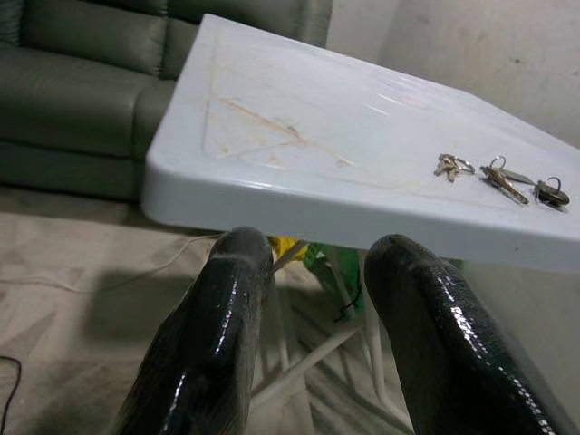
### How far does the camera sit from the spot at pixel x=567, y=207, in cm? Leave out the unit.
41.5

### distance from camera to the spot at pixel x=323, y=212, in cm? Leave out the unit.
28.5

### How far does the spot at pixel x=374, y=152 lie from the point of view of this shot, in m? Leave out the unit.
0.390

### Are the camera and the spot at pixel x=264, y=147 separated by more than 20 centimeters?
Yes

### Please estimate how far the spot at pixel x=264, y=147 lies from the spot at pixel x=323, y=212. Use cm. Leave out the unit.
8.3

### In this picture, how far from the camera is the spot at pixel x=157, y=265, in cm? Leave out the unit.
113.7

